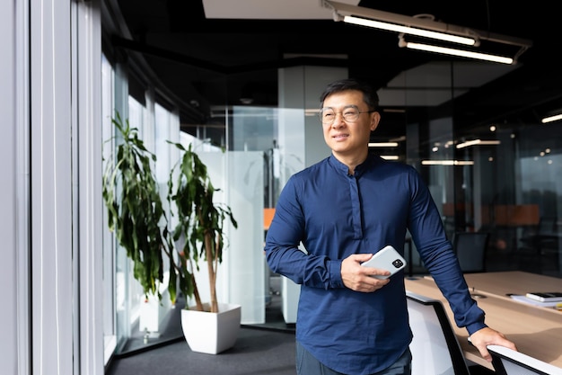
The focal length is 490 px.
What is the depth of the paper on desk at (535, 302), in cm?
277.2
